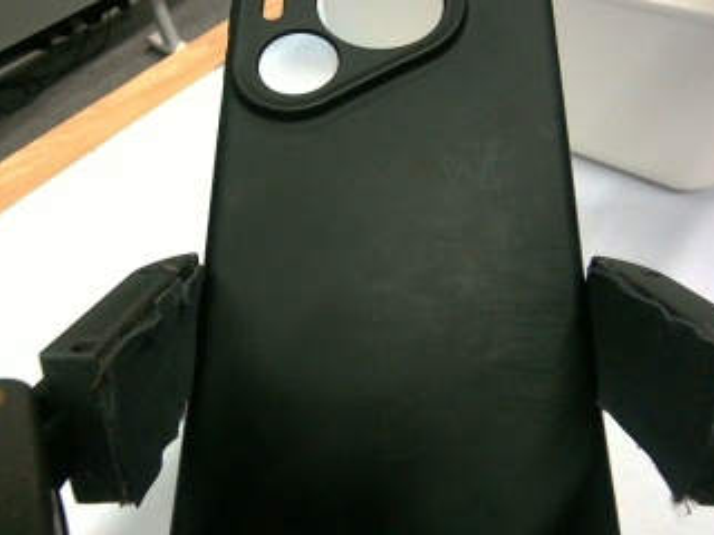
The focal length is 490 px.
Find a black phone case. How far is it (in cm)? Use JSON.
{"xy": [393, 413], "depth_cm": 8.0}
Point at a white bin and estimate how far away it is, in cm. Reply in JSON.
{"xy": [681, 67], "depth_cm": 21.0}
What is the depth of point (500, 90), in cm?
9.9
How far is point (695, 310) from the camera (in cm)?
6.8
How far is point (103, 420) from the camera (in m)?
0.06
